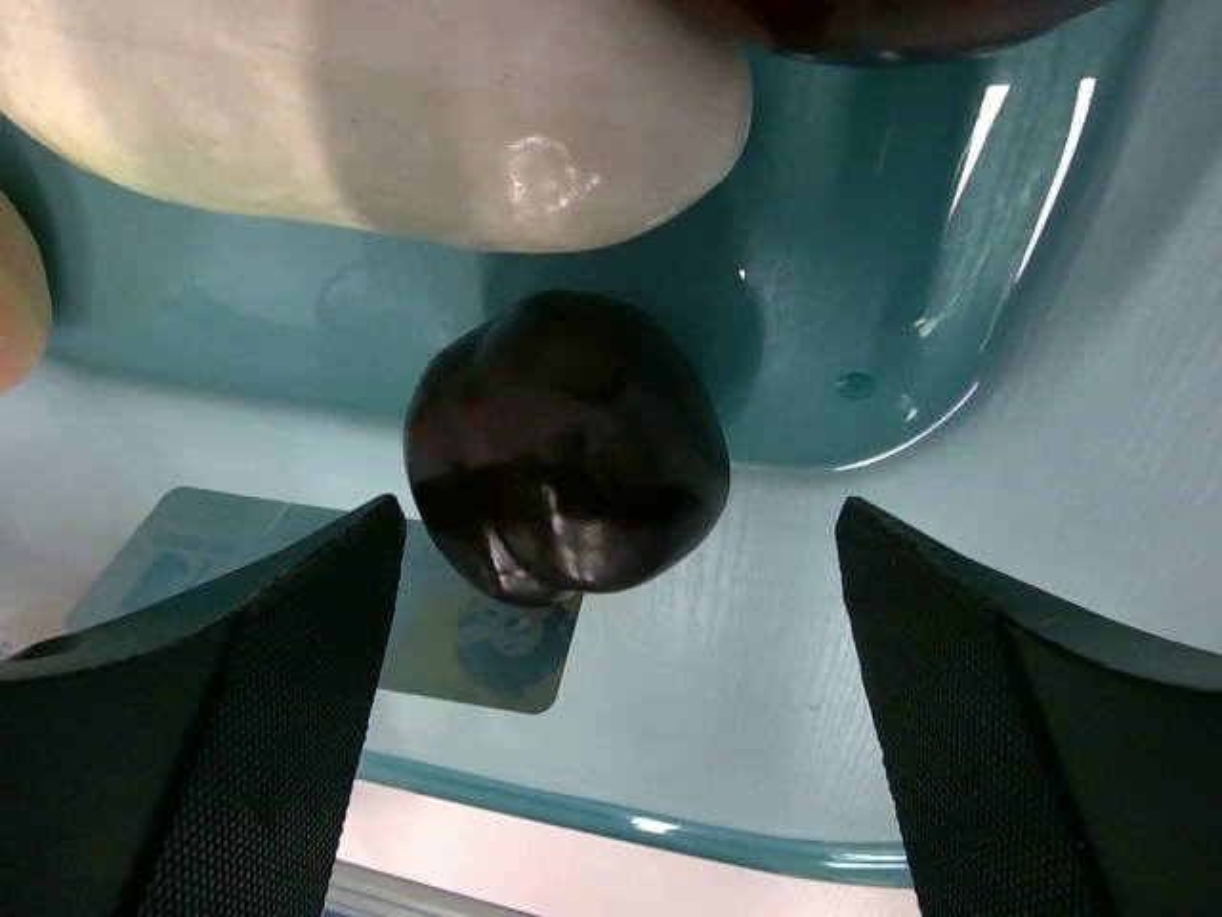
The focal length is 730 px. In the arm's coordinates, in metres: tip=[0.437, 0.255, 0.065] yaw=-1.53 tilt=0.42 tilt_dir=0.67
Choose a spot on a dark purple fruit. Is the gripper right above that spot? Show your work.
Dark purple fruit: at (566, 444)
Spot straight below the gripper: (617, 542)
Error right in the picture ~ -0.009 m
Error up in the picture ~ 0.024 m
Picture right, in the arm's axes = (cos(yaw), sin(yaw)) = (cos(-1.53), sin(-1.53)) = (0.041, -0.999)
Picture up, in the arm's axes = (-sin(yaw), cos(yaw)) = (0.999, 0.041)
Move = error right * picture right + error up * picture up = -0.009 * (0.041, -0.999) + 0.024 * (0.999, 0.041) = (0.024, 0.010) m
Target = tip + move = (0.437, 0.255) + (0.024, 0.010) = (0.461, 0.265) m
Distance to move = sqrt(0.024**2 + 0.010**2) = 0.026 m
Lined up (within 0.02 m)? 0.026 >= 0.02, so no
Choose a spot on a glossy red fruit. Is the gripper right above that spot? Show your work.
Glossy red fruit: at (829, 29)
Spot straight below the gripper: (617, 542)
Error right in the picture ~ 0.030 m
Error up in the picture ~ 0.092 m
Picture right, in the arm's axes = (cos(yaw), sin(yaw)) = (cos(-1.53), sin(-1.53)) = (0.041, -0.999)
Picture up, in the arm's axes = (-sin(yaw), cos(yaw)) = (0.999, 0.041)
Move = error right * picture right + error up * picture up = 0.030 * (0.041, -0.999) + 0.092 * (0.999, 0.041) = (0.093, -0.026) m
Target = tip + move = (0.437, 0.255) + (0.093, -0.026) = (0.530, 0.229) m
Distance to move = sqrt(0.093**2 + (-0.026)**2) = 0.097 m
Lined up (within 0.02 m)? 0.097 >= 0.02, so no
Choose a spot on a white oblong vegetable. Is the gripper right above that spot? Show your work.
White oblong vegetable: at (510, 125)
Spot straight below the gripper: (617, 542)
Error right in the picture ~ -0.017 m
Error up in the picture ~ 0.079 m
Picture right, in the arm's axes = (cos(yaw), sin(yaw)) = (cos(-1.53), sin(-1.53)) = (0.041, -0.999)
Picture up, in the arm's axes = (-sin(yaw), cos(yaw)) = (0.999, 0.041)
Move = error right * picture right + error up * picture up = -0.017 * (0.041, -0.999) + 0.079 * (0.999, 0.041) = (0.078, 0.020) m
Target = tip + move = (0.437, 0.255) + (0.078, 0.020) = (0.515, 0.275) m
Distance to move = sqrt(0.078**2 + 0.020**2) = 0.081 m
Lined up (within 0.02 m)? 0.081 >= 0.02, so no
